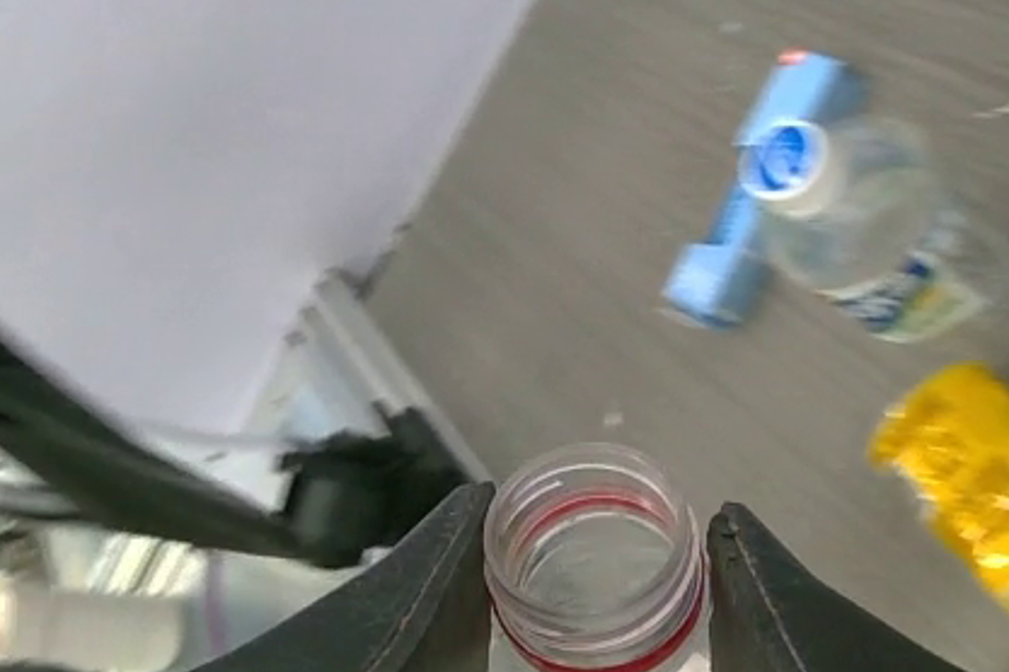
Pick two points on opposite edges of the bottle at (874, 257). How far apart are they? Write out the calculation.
Real size ≈ 5.6 cm
Opposite edges: (829, 298), (946, 194)
Size in pixels = sqrt((946 - 829)^2 + (298 - 194)^2) = 157 px
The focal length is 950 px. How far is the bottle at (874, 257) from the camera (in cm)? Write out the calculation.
Depth = focal length * real size / size in pixels = 950 * 5.6 / 157 = 33.9 cm
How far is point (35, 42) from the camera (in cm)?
66.5
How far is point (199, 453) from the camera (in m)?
0.888
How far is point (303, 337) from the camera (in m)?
0.901
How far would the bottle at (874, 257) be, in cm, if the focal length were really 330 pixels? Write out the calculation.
Depth = focal length * real size / size in pixels = 330 * 5.6 / 157 = 11.8 cm
